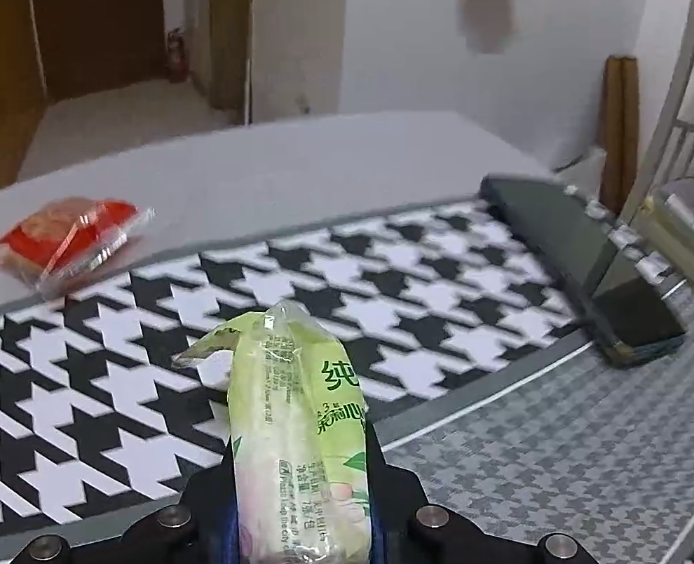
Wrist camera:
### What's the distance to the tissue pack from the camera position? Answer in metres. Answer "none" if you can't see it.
0.09 m

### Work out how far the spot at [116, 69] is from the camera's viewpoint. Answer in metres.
2.85 m

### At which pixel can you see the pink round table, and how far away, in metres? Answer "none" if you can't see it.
none

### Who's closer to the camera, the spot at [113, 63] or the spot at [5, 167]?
The spot at [5, 167]

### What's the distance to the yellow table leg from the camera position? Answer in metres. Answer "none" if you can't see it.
none

